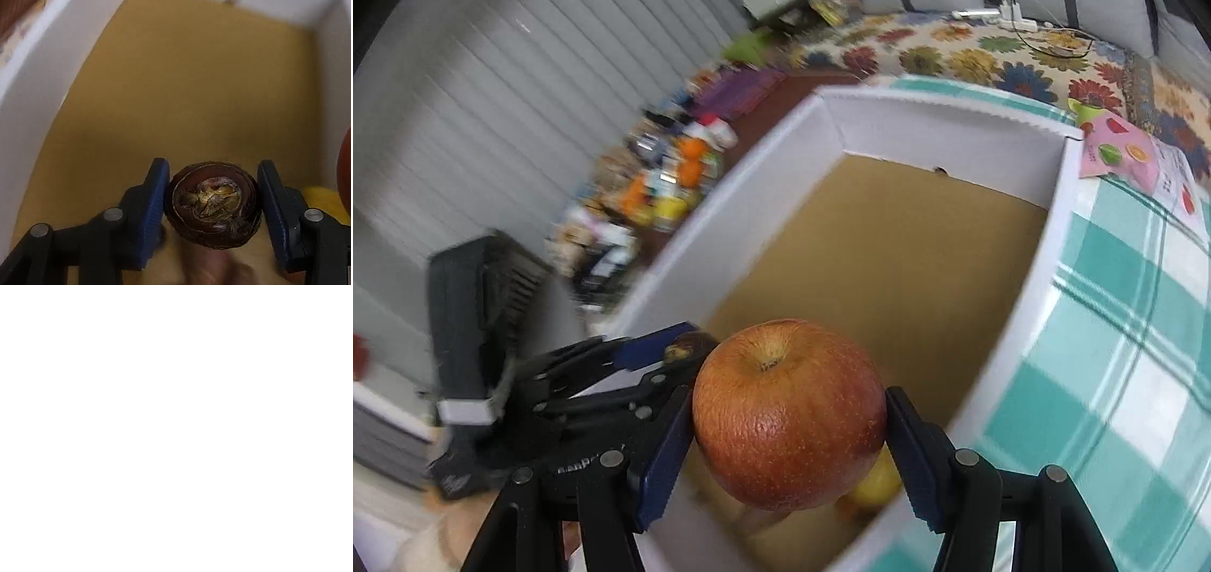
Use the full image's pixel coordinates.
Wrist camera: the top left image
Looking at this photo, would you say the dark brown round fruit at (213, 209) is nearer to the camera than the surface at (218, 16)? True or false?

True

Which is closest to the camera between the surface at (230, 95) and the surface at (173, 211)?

The surface at (173, 211)

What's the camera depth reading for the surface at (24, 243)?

74 millimetres

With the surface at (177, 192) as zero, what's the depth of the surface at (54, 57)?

92 millimetres

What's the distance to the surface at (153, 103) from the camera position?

263 millimetres

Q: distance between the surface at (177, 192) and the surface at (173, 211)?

9 millimetres

